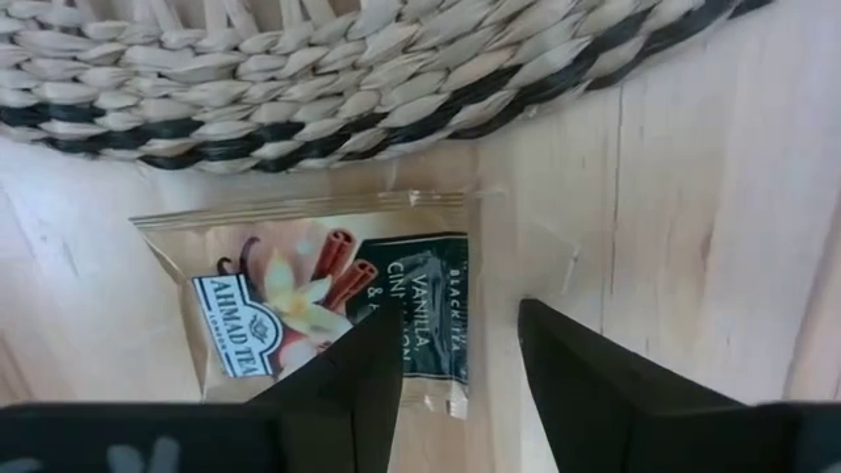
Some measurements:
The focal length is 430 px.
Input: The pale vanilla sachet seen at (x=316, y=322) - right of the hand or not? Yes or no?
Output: No.
